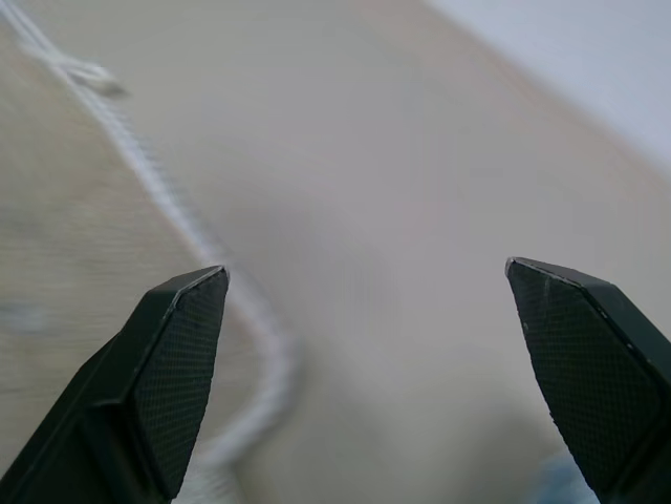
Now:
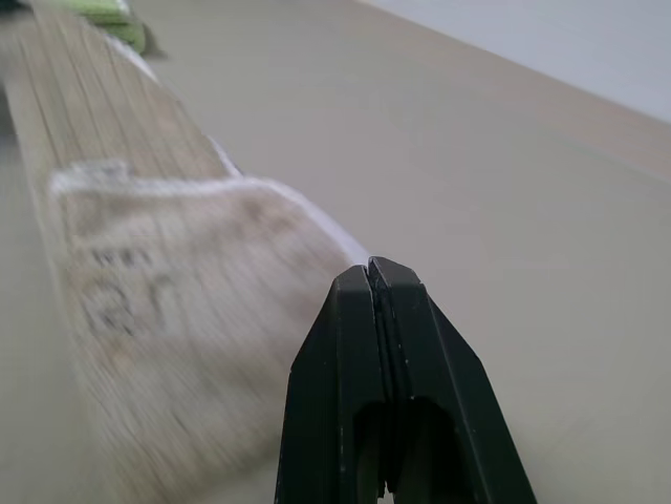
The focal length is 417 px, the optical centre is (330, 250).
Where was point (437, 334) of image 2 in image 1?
on the gripper
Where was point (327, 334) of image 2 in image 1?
on the gripper
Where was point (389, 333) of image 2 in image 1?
on the gripper
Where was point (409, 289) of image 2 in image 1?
on the gripper
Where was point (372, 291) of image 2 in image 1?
on the gripper
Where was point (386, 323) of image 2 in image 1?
on the gripper
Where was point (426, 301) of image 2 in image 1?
on the gripper
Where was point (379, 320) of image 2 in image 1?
on the gripper
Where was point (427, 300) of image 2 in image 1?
on the gripper
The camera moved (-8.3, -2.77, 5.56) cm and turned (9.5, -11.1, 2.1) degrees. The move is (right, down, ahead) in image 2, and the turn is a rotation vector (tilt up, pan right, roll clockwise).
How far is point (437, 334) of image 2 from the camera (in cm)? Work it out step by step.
Same point in image 1: it moves with the camera, so can't triangulate
Estimated depth ~ 6.8 cm
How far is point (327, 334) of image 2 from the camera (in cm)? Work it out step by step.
Same point in image 1: it moves with the camera, so can't triangulate
Estimated depth ~ 7.0 cm
